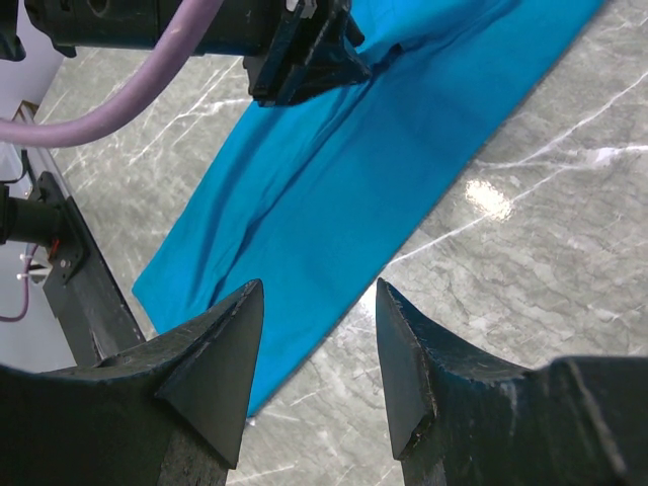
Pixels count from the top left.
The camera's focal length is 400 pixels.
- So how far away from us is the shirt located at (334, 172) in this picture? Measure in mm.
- 363 mm
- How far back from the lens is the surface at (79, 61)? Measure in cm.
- 64.2 cm
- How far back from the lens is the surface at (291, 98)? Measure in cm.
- 27.7 cm
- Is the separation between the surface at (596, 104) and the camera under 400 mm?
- Yes
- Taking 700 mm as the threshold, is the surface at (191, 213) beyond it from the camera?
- No
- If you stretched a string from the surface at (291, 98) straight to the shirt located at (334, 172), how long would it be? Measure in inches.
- 3.9 in
